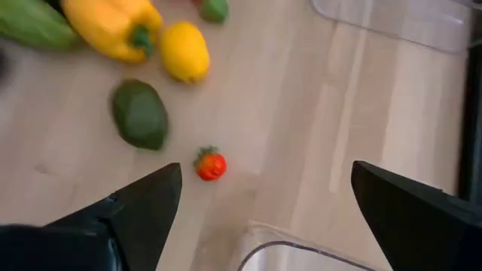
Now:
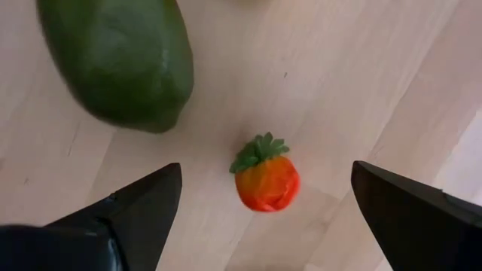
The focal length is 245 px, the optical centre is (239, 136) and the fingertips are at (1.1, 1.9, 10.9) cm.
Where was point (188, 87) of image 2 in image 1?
[166, 128]
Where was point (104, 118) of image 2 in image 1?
[133, 142]
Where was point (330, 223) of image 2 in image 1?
[257, 190]
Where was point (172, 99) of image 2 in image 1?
[161, 134]
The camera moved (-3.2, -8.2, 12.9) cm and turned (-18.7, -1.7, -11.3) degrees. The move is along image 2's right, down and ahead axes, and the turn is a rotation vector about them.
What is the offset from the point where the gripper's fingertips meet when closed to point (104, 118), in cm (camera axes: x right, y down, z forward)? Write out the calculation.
In image 1: (133, 142)
Lens distortion: small
With the camera's turn undone = (133, 142) rotated by (18.7, 1.7, 11.3) degrees = (144, 39)
Parallax in y = 39 - 118 = -79 px
Pixels from centre = 39 - 136 = -97 px
Depth = (focal length · move down - pixels from centre · move ahead) / parallax = (245 · (-8.2) - (-97) · 12.9) / (-79) = (-2009 - (-1251.3)) / (-79) = -757.7 / (-79) = 9.6 cm
Right of the camera = (x - centre x) · depth / focal length = (104 - 239) · 9.6 / 245 = -5.3 cm
Down from the camera = (y - centre y) · depth / focal length = (118 - 136) · 9.6 / 245 = -0.7 cm
From the fingertips = (right, down, depth) - fingertips = (-5.3, -0.7, 9.6) - (1.1, 1.9, 10.9) = (-6.4, -2.6, -1.3) cm
If I closed now, would that point be between the fingertips? no
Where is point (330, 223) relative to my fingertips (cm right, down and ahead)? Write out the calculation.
In image 1: (257, 190)
Lens distortion: small
With the camera's turn undone = (257, 190) rotated by (18.7, 1.7, 11.3) degrees = (261, 113)
Parallax in y = 113 - 223 = -110 px
Pixels from centre = 113 - 136 = -23 px
Depth = (focal length · move down - pixels from centre · move ahead) / parallax = (245 · (-8.2) - (-23) · 12.9) / (-110) = (-2009 - (-296.7)) / (-110) = -1712.3 / (-110) = 15.6 cm
Right of the camera = (x - centre x) · depth / focal length = (330 - 239) · 15.6 / 245 = 5.8 cm
Down from the camera = (y - centre y) · depth / focal length = (223 - 136) · 15.6 / 245 = 5.5 cm
From the fingertips = (right, down, depth) - fingertips = (5.8, 5.5, 15.6) - (1.1, 1.9, 10.9) = (4.7, 3.6, 4.7) cm
If I closed now, would that point be between the fingertips? no
